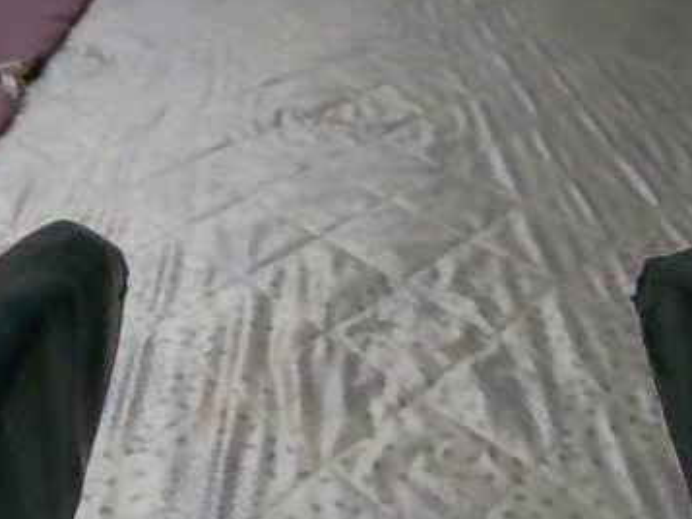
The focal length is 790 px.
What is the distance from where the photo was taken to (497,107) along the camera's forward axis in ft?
3.139

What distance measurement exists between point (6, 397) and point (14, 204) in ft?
2.419

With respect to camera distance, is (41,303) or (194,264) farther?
(194,264)

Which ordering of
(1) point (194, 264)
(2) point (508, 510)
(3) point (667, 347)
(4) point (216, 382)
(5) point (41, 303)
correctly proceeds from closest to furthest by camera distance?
(5) point (41, 303), (3) point (667, 347), (2) point (508, 510), (4) point (216, 382), (1) point (194, 264)

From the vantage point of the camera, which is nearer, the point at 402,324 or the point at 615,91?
the point at 402,324

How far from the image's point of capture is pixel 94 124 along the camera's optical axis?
871 millimetres

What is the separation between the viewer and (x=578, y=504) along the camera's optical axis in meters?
0.505

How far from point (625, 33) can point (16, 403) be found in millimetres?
1251

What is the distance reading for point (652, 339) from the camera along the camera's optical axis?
0.344 ft

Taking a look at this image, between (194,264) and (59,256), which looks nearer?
(59,256)

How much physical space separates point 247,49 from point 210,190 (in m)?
0.359

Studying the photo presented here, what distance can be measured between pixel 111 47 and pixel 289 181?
16.40 inches

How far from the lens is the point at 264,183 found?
79.0cm

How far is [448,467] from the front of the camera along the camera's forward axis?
521 mm

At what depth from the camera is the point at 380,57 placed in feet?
3.475

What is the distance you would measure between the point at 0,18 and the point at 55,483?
1103mm

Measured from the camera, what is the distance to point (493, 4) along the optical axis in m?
1.258

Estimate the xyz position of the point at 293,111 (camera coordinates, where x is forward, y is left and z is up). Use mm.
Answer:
(919, 62, 172)

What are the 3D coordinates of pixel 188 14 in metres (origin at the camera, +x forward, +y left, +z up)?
(1.154, 0.232, 0.362)

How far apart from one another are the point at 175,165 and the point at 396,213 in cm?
23.6

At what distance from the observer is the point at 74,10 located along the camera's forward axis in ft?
3.651

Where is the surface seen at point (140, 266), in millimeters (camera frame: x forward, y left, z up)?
(672, 176, -6)

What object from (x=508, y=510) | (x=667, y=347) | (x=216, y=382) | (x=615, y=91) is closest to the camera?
(x=667, y=347)
